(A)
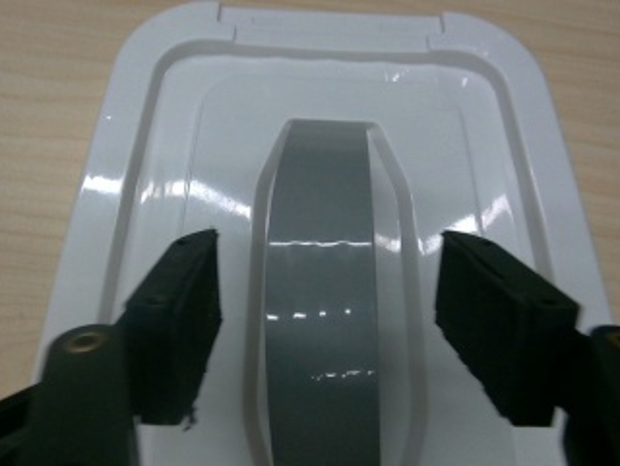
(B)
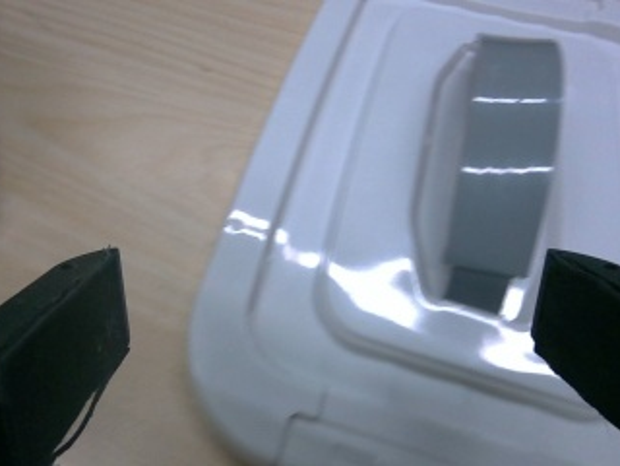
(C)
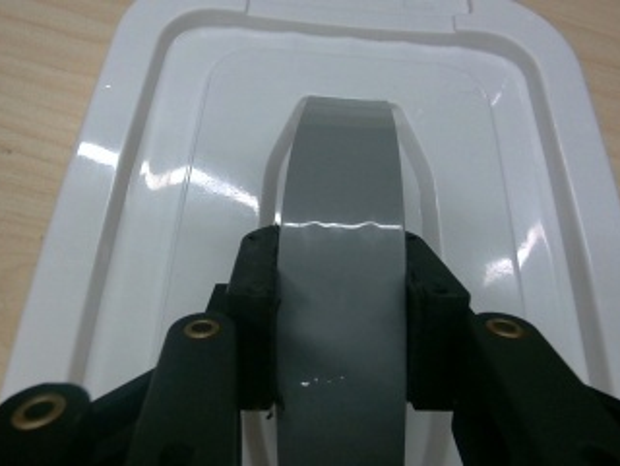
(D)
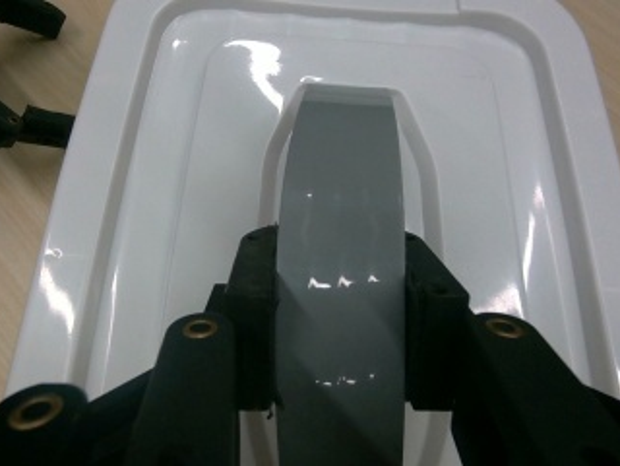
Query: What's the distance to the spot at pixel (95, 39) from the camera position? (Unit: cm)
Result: 30 centimeters.
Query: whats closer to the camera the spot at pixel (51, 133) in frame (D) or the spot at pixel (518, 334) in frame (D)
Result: The spot at pixel (518, 334) in frame (D).
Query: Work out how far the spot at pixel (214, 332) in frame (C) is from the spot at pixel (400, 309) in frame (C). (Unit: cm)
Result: 3 centimeters.
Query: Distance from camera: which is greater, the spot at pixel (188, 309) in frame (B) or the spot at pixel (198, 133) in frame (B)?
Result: The spot at pixel (198, 133) in frame (B).
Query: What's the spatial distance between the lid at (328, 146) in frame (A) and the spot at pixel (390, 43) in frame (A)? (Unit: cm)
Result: 8 centimeters.
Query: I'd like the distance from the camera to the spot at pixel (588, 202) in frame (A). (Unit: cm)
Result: 16 centimeters.
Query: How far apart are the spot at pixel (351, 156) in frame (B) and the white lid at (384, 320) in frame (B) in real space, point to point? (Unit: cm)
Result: 7 centimeters.
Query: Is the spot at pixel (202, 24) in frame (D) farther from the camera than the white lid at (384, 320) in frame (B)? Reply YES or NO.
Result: YES.
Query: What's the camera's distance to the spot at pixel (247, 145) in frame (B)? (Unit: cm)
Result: 17 centimeters.
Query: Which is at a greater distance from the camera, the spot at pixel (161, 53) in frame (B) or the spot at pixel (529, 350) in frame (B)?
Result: The spot at pixel (161, 53) in frame (B).
